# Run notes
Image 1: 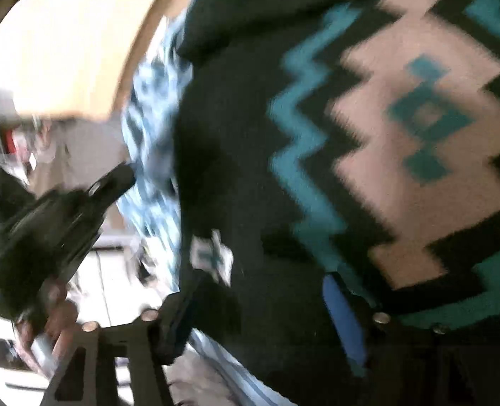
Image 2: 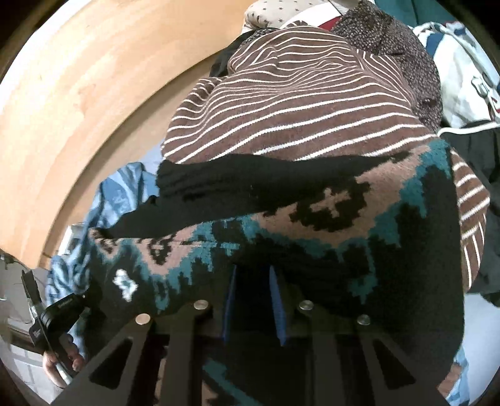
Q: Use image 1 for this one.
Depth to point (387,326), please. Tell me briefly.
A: The camera is separated from point (387,326) by 60 millimeters.
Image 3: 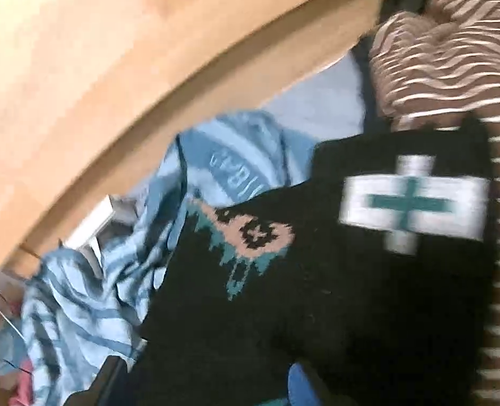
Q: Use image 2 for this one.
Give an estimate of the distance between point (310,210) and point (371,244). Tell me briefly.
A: The distance separating point (310,210) and point (371,244) is roughly 39 millimeters.
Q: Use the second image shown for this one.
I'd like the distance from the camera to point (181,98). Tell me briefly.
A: Seen from the camera, point (181,98) lies at a depth of 408 millimeters.
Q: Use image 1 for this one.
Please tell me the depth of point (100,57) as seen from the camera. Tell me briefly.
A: Relative to the camera, point (100,57) sits at a depth of 344 millimeters.
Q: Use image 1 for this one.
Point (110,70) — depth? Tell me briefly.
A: The distance from the camera to point (110,70) is 390 millimeters.
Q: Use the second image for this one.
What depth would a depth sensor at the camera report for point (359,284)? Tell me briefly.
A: The distance between the lens and point (359,284) is 85 millimeters.
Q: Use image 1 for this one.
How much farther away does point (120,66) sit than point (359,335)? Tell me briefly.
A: Point (120,66) sits deeper in the scene than point (359,335), by 335 millimeters.
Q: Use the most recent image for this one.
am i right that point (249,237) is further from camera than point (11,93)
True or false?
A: False.
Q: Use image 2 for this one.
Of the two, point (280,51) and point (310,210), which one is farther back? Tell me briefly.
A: Out of point (280,51) and point (310,210), the one further from the camera is point (280,51).
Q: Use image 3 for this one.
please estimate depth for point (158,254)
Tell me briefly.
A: Seen from the camera, point (158,254) lies at a depth of 362 millimeters.
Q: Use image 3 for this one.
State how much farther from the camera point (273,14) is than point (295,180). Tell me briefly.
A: Seen from the camera, point (273,14) lies further off than point (295,180) by about 78 millimeters.
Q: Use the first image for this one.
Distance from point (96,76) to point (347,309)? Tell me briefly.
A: Between point (347,309) and point (96,76), the distance is 634 millimeters.
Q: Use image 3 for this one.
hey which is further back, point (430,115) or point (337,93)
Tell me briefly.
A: Looking at point (430,115) and point (337,93), the one further back is point (337,93).
